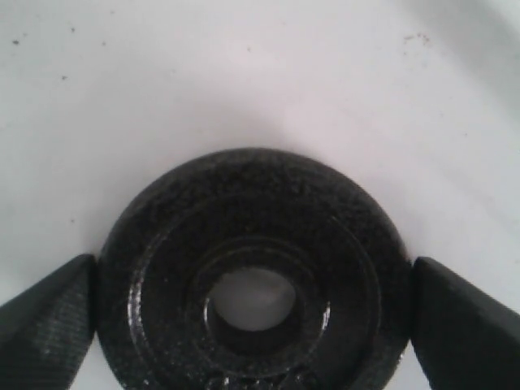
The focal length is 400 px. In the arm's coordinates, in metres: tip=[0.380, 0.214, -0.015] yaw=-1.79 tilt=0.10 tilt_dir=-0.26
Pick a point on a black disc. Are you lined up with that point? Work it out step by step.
Black disc: at (277, 211)
Going straight down, the gripper lands at: (257, 284)
Gap right in the image ≈ 0.005 m
Gap up in the image ≈ 0.030 m
Image right, in the arm's axes = (cos(yaw), sin(yaw)) = (cos(-1.79), sin(-1.79)) = (-0.217, -0.976)
Image up, in the arm's axes = (-sin(yaw), cos(yaw)) = (0.976, -0.217)
Move = gap right · image right + gap up · image up = 0.005 · (-0.217, -0.976) + 0.030 · (0.976, -0.217) = (0.028, -0.011) m
Target = tip + move = (0.380, 0.214) + (0.028, -0.011) = (0.408, 0.203) m
Distance to move = √(0.028² + (-0.011)²) = 0.030 m
Lined up (within 0.02 m)? 0.030 ≥ 0.02, so no
